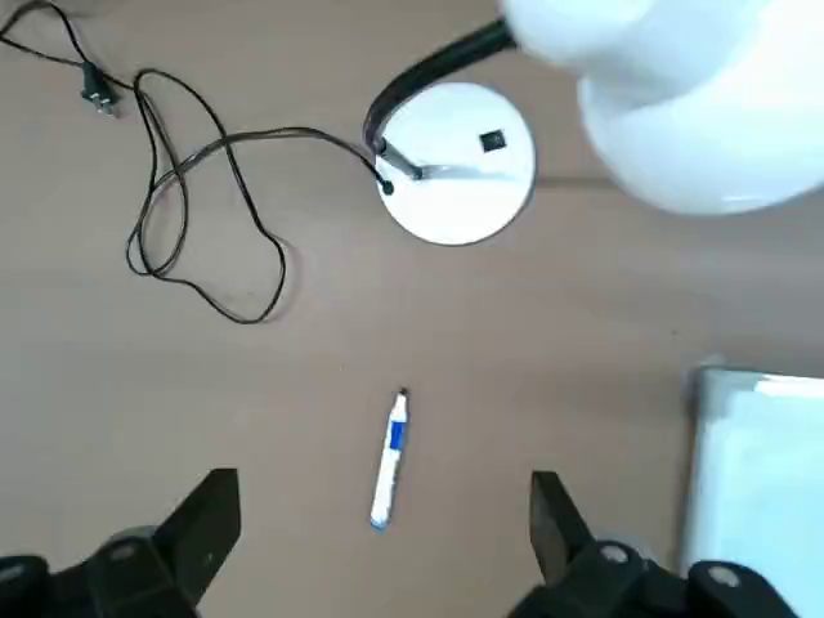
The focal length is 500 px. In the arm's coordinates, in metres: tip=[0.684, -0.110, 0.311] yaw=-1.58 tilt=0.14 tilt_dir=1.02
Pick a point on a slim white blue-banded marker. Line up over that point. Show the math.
Slim white blue-banded marker: at (395, 428)
Where the gripper would land: (451, 353)
Error right in the image ≈ -0.049 m
Error up in the image ≈ -0.068 m
Image right, in the arm's axes = (cos(yaw), sin(yaw)) = (cos(-1.58), sin(-1.58)) = (-0.009, -1.000)
Image up, in the arm's axes = (-sin(yaw), cos(yaw)) = (1.000, -0.009)
Move = error right × image right + error up × image up = -0.049 × (-0.009, -1.000) + (-0.068) × (1.000, -0.009) = (-0.068, 0.050) m
Target = tip + move = (0.684, -0.110) + (-0.068, 0.050) = (0.616, -0.060) m
Distance to move = √((-0.068)² + 0.050²) = 0.084 m
Lined up before moving (within 0.02 m)? 0.084 ≥ 0.02, so no
